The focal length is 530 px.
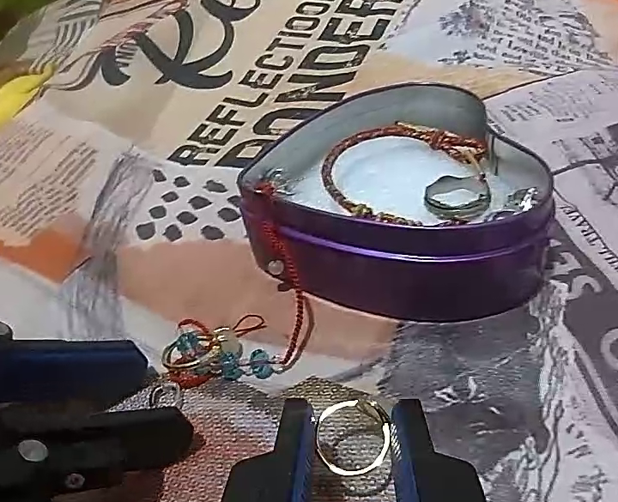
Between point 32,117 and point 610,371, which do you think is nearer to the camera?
point 610,371

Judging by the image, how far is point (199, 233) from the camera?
20.9cm

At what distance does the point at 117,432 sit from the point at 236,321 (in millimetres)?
62

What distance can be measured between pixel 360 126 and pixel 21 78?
609mm

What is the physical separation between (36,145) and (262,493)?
22.1cm

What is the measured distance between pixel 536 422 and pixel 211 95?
247mm

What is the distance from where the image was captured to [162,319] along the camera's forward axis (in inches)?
6.97

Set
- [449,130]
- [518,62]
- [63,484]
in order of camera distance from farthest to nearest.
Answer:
[518,62]
[449,130]
[63,484]

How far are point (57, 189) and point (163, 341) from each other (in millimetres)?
101

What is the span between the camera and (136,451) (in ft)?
0.414

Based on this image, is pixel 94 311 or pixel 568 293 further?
pixel 94 311

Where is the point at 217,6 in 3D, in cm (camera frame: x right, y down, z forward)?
(-7.1, -18.6, 36.9)

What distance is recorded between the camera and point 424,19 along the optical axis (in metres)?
0.313

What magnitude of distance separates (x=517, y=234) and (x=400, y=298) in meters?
0.039

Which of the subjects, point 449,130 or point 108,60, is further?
point 108,60

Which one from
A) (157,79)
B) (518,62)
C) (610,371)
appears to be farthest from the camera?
(157,79)

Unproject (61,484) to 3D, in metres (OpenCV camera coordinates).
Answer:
(-0.057, 0.052, 0.103)

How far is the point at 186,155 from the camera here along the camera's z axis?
25.9 cm

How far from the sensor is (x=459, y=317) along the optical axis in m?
0.154

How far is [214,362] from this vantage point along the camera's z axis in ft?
0.534

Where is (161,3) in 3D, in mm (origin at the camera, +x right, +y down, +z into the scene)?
(-164, -273, 525)

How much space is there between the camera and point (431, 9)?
31.9cm

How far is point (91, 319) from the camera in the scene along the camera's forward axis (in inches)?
6.76
